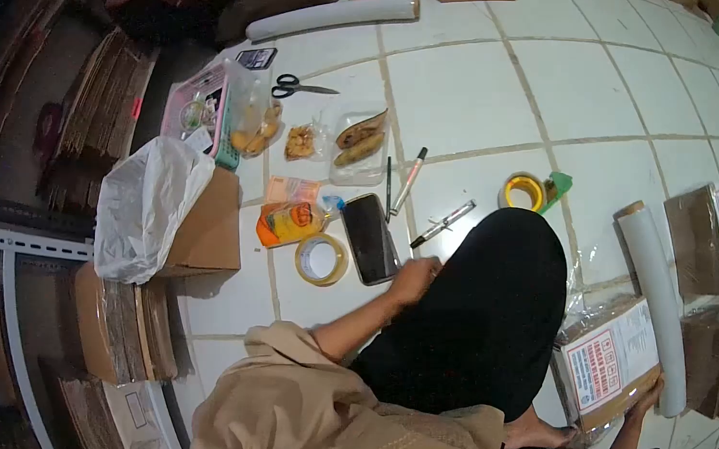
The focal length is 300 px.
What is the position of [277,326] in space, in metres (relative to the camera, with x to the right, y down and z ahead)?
(-0.107, 0.127, 0.351)

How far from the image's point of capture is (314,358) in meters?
0.32

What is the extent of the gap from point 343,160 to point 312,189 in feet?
0.29

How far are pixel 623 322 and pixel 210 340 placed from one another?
0.88m

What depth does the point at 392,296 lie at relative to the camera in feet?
1.37

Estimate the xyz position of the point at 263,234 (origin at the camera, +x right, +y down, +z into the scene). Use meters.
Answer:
(-0.205, 0.019, 0.608)

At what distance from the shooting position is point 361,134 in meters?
0.58

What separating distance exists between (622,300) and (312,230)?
2.026 ft

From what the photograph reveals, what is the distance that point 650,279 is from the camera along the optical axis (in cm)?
35.0

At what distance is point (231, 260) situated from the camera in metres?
0.60

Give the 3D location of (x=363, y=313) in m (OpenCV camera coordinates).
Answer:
(0.005, 0.125, 0.407)

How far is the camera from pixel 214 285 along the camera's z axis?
2.171 feet

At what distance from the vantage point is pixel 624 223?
1.329ft

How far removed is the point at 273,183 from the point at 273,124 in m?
0.14

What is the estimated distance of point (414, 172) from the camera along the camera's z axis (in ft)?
1.85

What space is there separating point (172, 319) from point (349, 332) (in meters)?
0.62

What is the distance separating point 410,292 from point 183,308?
2.034 ft

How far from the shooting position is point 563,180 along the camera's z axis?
434 mm
